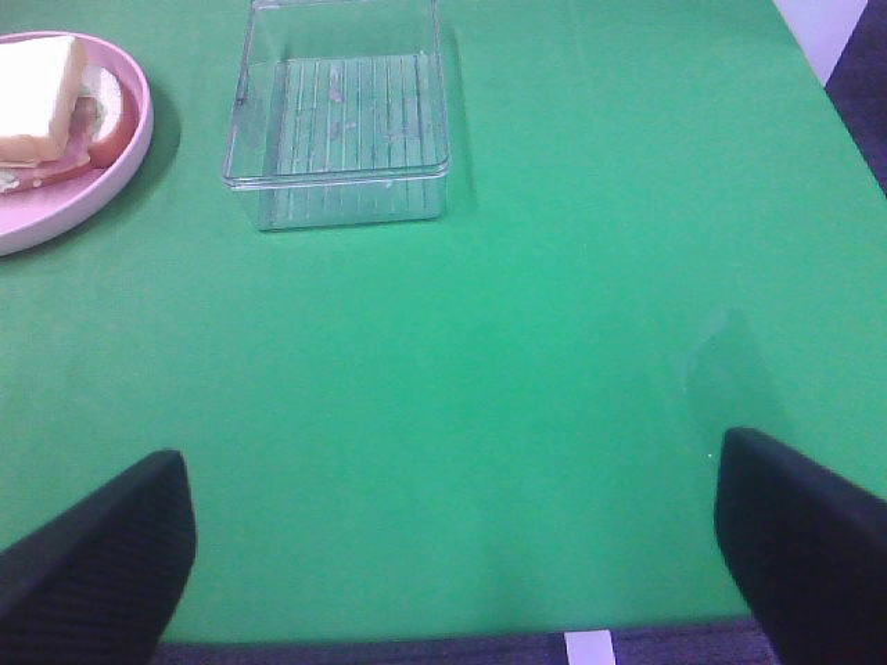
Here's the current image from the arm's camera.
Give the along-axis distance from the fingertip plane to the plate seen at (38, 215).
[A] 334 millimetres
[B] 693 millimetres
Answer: A
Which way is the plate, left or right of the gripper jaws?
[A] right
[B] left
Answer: B
